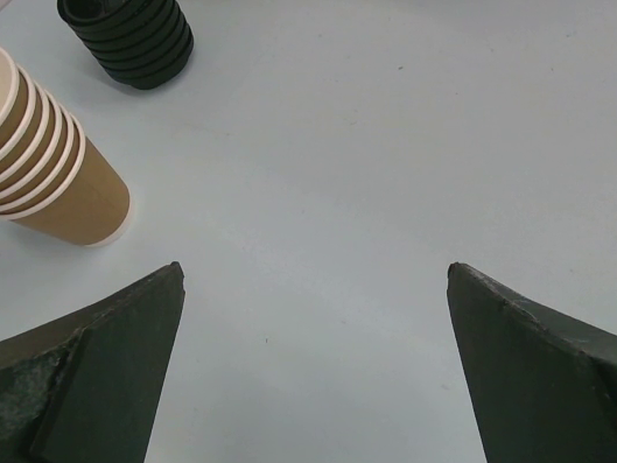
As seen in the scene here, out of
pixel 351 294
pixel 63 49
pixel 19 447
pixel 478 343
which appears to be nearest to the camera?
pixel 19 447

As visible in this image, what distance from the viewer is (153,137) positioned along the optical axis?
0.41 meters

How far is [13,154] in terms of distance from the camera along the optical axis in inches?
10.14

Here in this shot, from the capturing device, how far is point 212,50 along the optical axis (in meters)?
0.44

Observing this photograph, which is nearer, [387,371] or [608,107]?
[387,371]

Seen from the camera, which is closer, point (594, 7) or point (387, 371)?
point (387, 371)

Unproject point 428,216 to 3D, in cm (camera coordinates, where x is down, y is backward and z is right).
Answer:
(-1.1, -34.0, 9.0)

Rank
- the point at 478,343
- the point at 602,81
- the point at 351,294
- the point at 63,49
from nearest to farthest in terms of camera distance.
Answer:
the point at 478,343 < the point at 351,294 < the point at 602,81 < the point at 63,49

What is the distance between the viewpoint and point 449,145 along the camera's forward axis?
0.36 metres

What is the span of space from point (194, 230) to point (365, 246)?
0.14 m

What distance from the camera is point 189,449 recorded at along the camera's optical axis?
0.30 meters

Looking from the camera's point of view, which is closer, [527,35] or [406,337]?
[406,337]

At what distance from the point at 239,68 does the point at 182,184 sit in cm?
12.8

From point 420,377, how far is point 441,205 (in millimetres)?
126

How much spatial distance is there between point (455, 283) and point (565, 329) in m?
0.05

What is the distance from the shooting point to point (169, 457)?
0.30 meters

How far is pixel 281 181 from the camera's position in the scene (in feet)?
1.22

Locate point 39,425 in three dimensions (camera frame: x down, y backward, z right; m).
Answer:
(0.032, -0.075, -0.044)

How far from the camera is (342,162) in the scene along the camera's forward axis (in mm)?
369

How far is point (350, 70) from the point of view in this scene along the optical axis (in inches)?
15.91

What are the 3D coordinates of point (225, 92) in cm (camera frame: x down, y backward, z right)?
(-12.7, -41.7, -7.6)

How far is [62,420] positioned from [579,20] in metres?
0.47

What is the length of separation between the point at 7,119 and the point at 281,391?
230 mm
